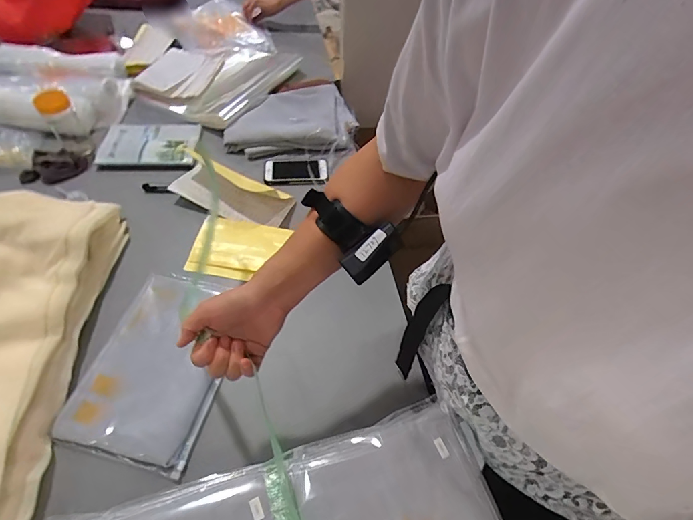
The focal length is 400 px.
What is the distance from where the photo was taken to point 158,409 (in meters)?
0.581

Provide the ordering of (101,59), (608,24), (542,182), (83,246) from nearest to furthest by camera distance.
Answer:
1. (608,24)
2. (542,182)
3. (83,246)
4. (101,59)

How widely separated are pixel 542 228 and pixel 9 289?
0.736 meters

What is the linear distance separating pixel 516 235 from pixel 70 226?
2.318 ft

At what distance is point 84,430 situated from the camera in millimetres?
543

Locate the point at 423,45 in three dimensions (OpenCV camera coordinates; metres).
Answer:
(0.057, -0.159, 0.295)

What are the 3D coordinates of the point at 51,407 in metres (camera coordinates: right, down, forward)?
(-0.413, 0.206, 0.558)

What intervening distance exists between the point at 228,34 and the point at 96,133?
53.4 cm

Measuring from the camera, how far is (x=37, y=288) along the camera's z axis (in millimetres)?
609

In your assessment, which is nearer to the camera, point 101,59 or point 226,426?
point 226,426

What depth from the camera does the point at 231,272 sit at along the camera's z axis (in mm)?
714

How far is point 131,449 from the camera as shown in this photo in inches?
21.43

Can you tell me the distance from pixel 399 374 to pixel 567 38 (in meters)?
0.537

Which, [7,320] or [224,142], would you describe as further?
[224,142]

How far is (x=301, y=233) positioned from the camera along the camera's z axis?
0.454m

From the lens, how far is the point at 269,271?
1.467ft

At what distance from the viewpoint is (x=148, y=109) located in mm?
922

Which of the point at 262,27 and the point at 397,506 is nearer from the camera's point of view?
the point at 397,506

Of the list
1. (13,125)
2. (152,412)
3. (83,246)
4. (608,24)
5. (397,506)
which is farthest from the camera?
(13,125)

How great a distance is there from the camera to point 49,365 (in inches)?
22.49

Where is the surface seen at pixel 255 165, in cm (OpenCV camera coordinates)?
(-20.4, -21.2, 89.5)

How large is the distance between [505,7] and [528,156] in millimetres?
80

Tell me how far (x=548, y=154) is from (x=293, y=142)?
2.533 feet
